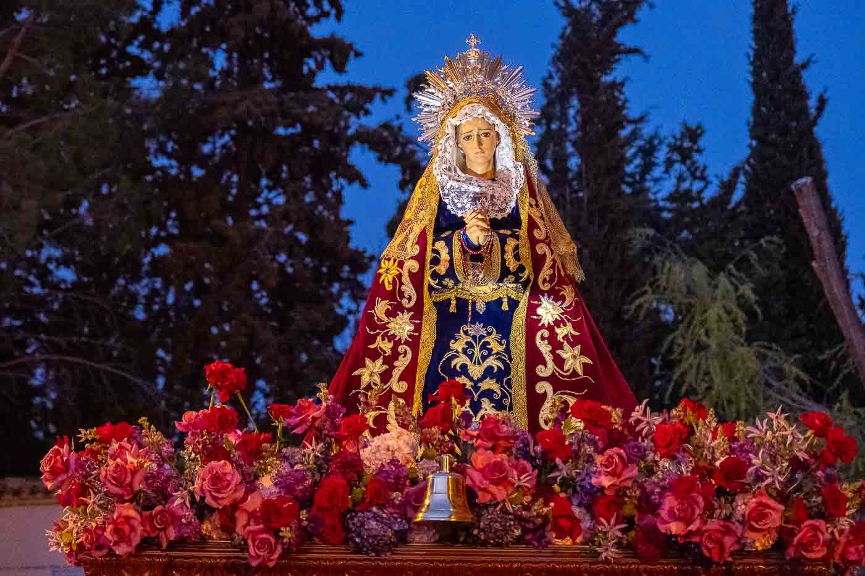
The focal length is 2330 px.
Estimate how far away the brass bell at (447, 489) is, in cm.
787.1
